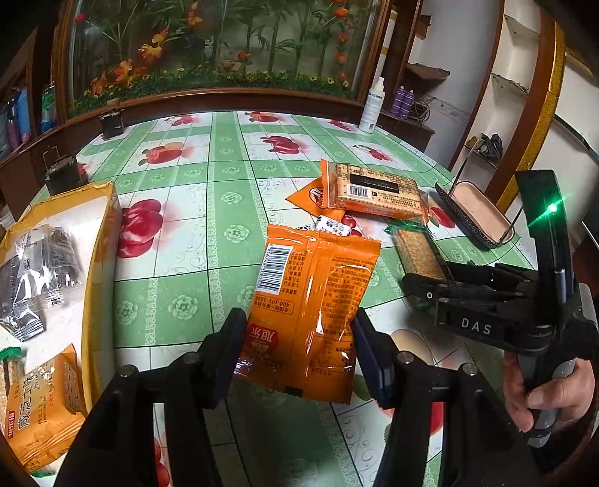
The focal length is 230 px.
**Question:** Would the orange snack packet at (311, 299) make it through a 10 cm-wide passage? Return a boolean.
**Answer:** True

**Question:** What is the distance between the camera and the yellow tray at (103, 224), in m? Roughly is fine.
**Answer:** About 0.13 m

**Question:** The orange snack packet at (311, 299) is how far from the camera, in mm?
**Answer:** About 112 mm

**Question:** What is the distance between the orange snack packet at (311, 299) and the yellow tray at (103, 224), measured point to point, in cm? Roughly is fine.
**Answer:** About 16 cm

